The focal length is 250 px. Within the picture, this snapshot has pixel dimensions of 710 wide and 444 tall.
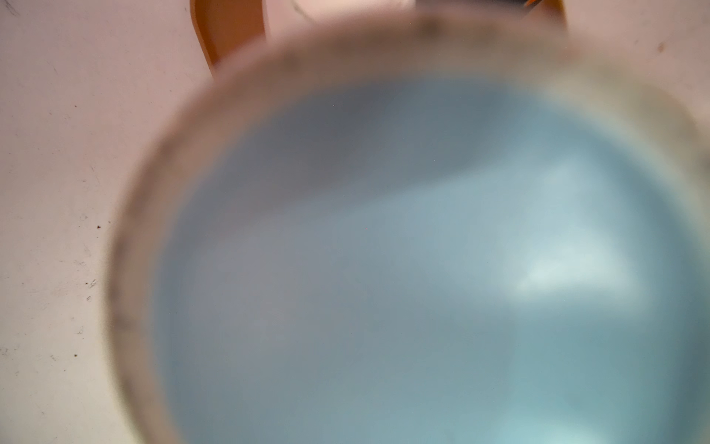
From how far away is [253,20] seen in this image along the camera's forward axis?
0.179 m

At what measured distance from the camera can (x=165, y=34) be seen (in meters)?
0.176

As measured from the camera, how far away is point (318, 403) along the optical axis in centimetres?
15.2

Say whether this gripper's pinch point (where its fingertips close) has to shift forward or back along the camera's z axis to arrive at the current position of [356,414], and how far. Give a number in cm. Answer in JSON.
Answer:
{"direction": "back", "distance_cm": 2.2}

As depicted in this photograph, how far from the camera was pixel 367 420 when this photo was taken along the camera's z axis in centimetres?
6.0

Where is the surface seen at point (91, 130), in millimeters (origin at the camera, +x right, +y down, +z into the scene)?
(-191, -59, 178)

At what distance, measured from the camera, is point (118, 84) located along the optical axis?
0.176m

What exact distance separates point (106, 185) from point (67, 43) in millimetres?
91

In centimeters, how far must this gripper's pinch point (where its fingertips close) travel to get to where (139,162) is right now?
20.5

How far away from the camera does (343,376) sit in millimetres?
75

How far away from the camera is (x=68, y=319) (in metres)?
0.191

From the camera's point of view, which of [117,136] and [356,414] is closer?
[356,414]

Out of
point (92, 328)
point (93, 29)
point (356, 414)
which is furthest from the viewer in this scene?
point (92, 328)

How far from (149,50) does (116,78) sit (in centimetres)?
3.0

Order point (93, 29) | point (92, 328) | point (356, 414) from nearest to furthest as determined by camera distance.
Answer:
point (356, 414) → point (93, 29) → point (92, 328)

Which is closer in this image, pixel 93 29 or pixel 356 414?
pixel 356 414

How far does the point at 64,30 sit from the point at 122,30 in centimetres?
3.6

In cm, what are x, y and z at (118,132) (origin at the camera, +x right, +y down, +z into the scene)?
(-17.4, -5.9, 18.0)

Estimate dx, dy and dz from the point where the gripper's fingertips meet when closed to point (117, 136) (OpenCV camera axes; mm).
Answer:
(-174, -106, 86)

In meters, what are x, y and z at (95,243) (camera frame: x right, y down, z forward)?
(-0.198, 0.017, 0.187)

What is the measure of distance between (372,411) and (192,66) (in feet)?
0.744

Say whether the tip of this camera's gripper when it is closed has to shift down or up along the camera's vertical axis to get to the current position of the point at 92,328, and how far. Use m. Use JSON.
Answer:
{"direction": "down", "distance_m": 0.029}

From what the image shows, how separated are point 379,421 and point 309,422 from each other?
120 millimetres

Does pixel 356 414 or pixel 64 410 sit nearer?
pixel 356 414

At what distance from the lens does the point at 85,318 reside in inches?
7.56

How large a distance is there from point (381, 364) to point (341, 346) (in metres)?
0.026
